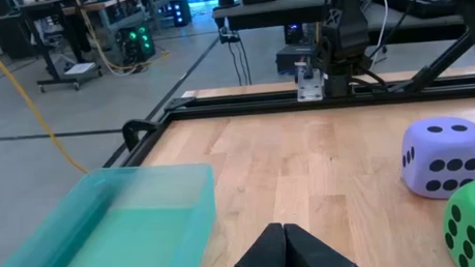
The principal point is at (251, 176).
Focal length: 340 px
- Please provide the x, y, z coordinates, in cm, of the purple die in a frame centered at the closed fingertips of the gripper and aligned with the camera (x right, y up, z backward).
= (20.6, 5.8, -26.1)
